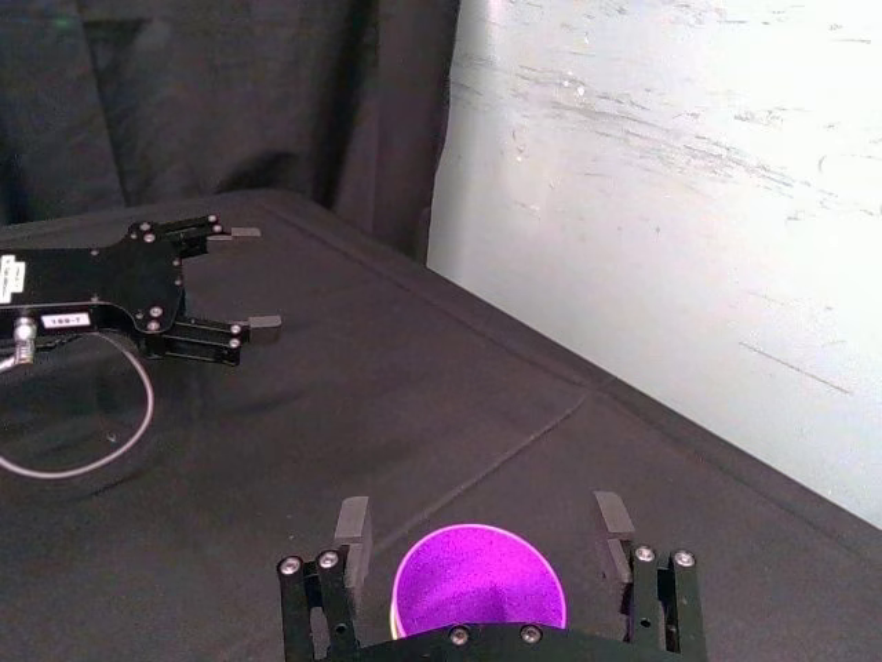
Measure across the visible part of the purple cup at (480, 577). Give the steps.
Actual size: about 6.3 cm
Edges: (394, 583), (554, 572)
Apparent size = sqrt((554 - 394)^2 + (583 - 572)^2) = 160 px
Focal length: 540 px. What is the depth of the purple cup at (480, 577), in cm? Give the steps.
Depth = focal length * actual size / apparent size = 540 * 6.3 / 160 = 21.3 cm
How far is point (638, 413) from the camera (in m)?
0.443
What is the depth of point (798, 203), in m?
0.563
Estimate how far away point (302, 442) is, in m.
0.382
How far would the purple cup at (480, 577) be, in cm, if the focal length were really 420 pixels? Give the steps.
Depth = focal length * actual size / apparent size = 420 * 6.3 / 160 = 16.5 cm
